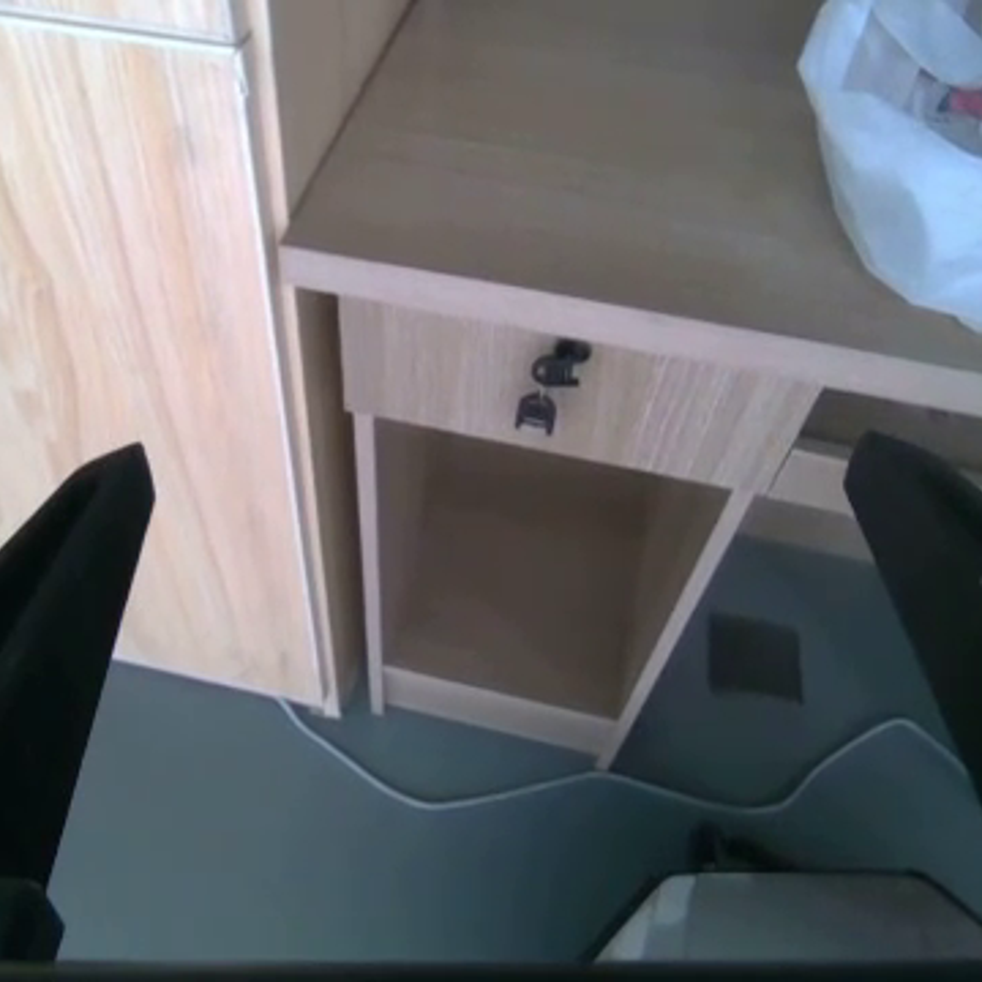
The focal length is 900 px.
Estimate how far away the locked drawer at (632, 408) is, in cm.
57.8
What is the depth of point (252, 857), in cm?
100.3
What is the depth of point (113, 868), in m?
1.00
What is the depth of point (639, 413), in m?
0.57
